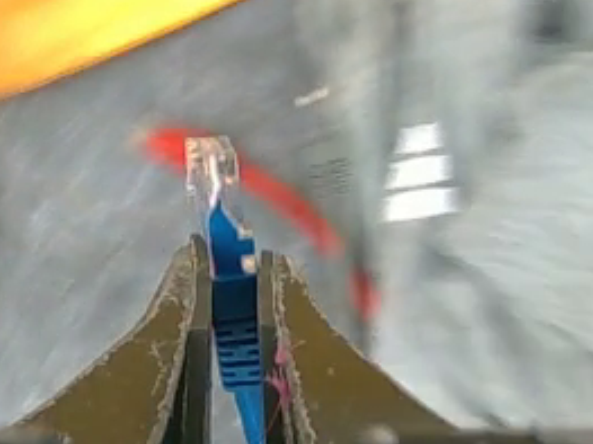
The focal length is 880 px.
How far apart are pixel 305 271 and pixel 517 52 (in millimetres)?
121

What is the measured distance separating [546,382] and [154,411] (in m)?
0.28

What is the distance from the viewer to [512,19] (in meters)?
0.33

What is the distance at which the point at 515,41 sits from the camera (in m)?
0.33

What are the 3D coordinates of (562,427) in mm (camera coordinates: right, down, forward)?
(97, 74, 334)

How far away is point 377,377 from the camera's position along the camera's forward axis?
94 mm

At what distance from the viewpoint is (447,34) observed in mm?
336

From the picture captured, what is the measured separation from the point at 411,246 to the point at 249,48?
4.14 inches

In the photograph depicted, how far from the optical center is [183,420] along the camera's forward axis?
81mm

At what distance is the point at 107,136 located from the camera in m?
0.36

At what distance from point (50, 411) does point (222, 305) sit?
48 mm

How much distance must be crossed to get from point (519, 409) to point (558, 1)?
5.97 inches

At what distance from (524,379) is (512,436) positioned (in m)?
0.31

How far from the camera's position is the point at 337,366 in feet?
0.31

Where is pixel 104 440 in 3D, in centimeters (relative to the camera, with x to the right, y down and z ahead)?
(-1.6, 1.8, 7.5)

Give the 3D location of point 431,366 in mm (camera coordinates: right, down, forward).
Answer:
(50, 53, 338)

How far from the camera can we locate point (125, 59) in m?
0.36

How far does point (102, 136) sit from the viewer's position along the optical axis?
357 mm
